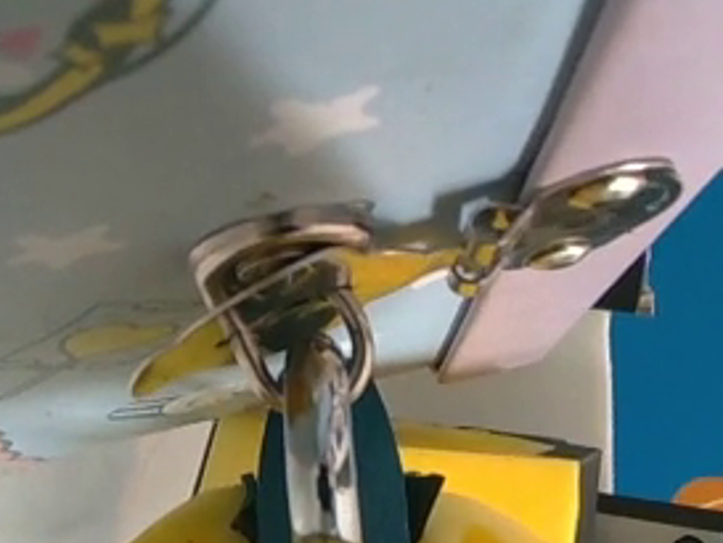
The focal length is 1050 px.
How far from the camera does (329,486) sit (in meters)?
0.075

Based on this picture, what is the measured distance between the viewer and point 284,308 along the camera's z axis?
0.077 meters

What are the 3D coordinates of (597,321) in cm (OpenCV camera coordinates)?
(4.6, 1.0, 20.9)

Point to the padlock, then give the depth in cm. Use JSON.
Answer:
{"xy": [374, 528], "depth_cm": 8.0}

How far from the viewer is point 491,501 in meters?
0.126

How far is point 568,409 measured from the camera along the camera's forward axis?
0.674 ft

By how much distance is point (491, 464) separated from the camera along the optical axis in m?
0.127

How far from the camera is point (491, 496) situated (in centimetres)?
12.6

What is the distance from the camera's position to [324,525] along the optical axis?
0.075m

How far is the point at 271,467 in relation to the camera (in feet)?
0.267
